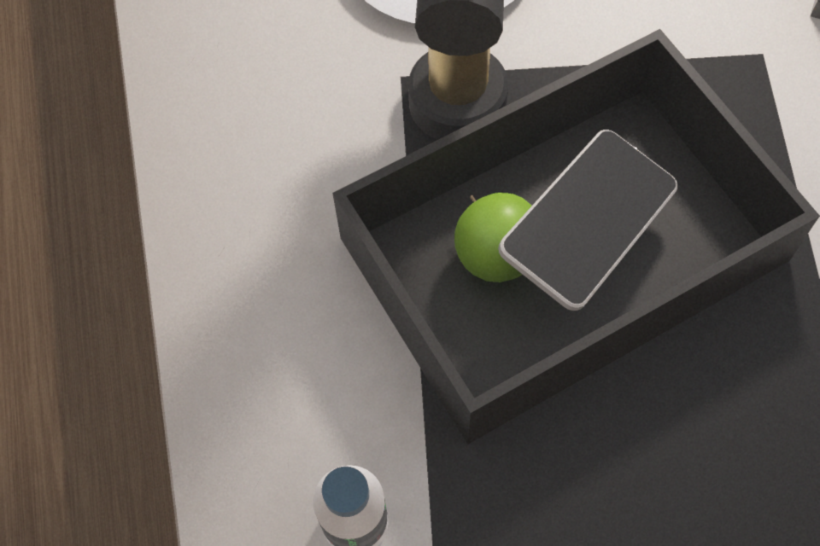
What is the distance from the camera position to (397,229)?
86.5cm

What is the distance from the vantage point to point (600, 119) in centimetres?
90.7

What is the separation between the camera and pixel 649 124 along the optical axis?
0.903 metres

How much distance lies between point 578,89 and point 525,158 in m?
0.075

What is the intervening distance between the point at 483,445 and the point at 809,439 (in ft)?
0.788

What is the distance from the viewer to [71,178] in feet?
3.726

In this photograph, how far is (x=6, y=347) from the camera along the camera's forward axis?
806mm

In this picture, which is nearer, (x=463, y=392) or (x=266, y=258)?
(x=463, y=392)

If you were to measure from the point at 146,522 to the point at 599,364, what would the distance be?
0.596 metres

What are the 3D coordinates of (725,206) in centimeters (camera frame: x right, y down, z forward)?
(25.8, -5.5, 86.8)

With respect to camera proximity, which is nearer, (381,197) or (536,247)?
(536,247)

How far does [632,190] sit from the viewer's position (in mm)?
818

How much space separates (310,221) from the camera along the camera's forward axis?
87.4 centimetres

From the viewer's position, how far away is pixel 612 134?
84.0 cm

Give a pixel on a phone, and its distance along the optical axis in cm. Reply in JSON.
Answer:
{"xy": [588, 219], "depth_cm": 79.5}

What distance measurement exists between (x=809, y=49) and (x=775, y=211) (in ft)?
0.671

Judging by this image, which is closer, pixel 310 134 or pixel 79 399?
pixel 310 134

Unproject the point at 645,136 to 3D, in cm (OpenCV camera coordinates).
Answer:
(19.9, -11.5, 89.8)
